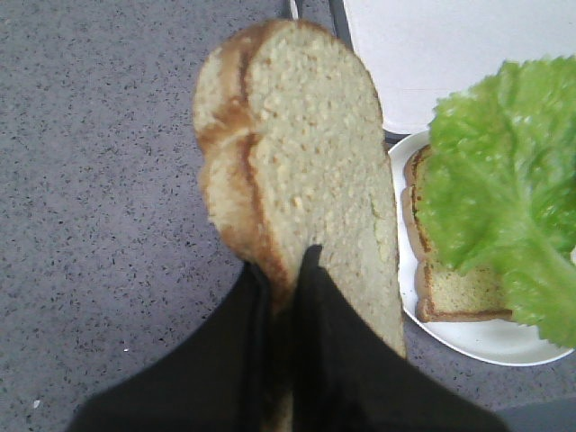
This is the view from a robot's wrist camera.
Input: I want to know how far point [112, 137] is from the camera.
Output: It's roughly 339 millimetres from the lens.
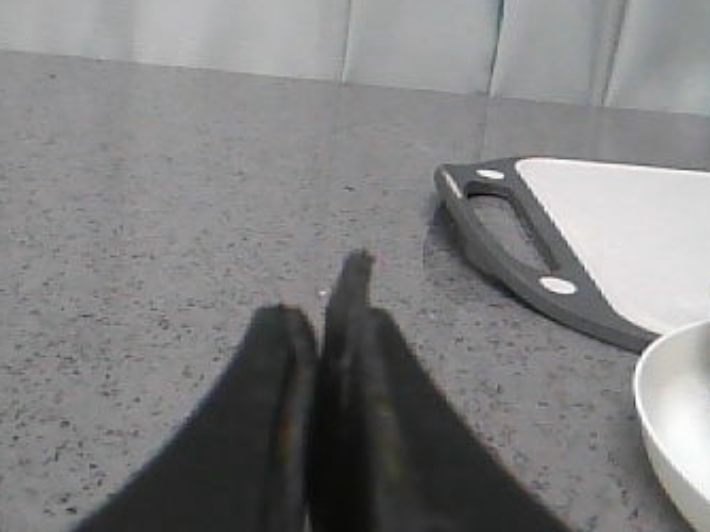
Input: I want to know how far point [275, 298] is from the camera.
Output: It's roughly 415 millimetres from the lens.
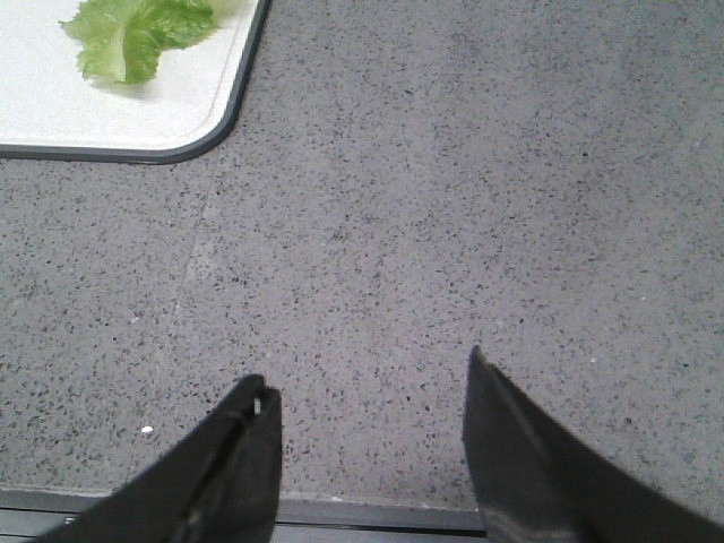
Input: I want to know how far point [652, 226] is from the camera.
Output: It's roughly 325 millimetres from the lens.
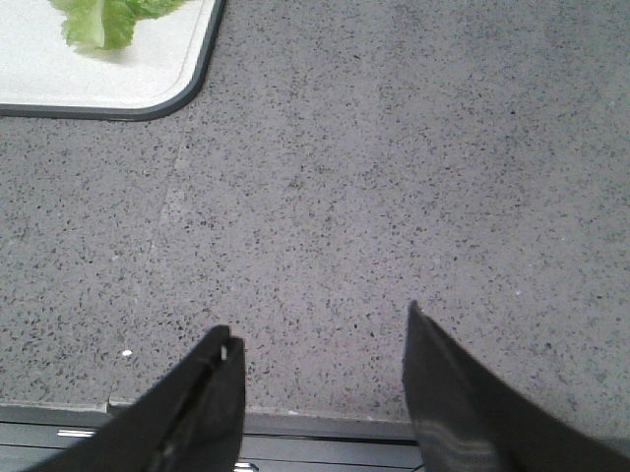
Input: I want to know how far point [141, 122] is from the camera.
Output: It's roughly 355 millimetres from the lens.
